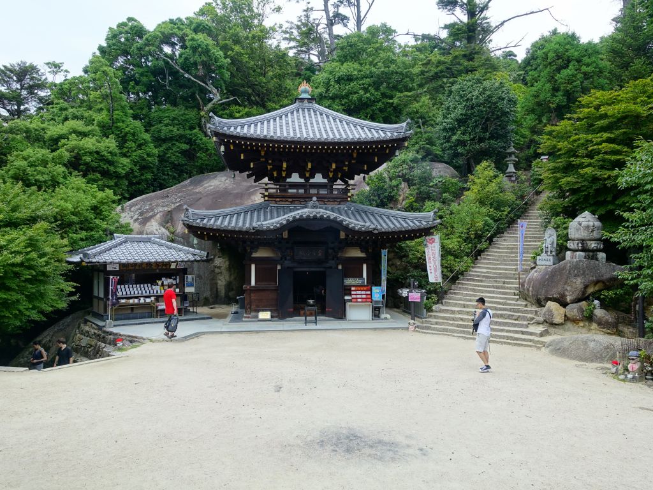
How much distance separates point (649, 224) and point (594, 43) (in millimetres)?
19448

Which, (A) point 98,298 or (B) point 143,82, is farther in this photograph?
(B) point 143,82

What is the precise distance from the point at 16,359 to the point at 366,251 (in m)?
15.1

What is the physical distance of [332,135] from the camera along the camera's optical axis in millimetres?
15234

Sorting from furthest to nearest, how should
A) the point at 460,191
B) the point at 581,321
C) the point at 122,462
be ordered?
the point at 460,191 → the point at 581,321 → the point at 122,462

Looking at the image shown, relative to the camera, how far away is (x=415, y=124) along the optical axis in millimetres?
26734

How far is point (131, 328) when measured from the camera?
13234mm

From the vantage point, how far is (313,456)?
15.7ft

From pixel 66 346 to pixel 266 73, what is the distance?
24593 millimetres

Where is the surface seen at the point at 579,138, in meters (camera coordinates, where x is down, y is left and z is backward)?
(-3.80, -9.02, -13.46)

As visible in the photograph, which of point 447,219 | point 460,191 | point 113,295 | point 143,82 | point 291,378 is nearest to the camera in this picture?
point 291,378

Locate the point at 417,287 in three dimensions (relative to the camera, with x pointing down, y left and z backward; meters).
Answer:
(1.80, -3.86, -16.06)

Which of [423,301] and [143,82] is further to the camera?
[143,82]

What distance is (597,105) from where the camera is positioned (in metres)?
14.7

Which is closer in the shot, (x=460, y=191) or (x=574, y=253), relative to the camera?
(x=574, y=253)

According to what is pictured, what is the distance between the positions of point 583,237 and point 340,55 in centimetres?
2337

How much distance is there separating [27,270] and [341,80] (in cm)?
2123

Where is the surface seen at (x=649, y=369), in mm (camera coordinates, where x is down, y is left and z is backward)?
(2641, -6876, -8055)

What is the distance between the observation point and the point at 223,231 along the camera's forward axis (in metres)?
13.4

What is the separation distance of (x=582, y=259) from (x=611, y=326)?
7.16 feet

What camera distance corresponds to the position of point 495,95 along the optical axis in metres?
22.4

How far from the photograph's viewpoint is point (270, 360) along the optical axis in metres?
9.51

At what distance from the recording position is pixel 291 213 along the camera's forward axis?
13.5 meters
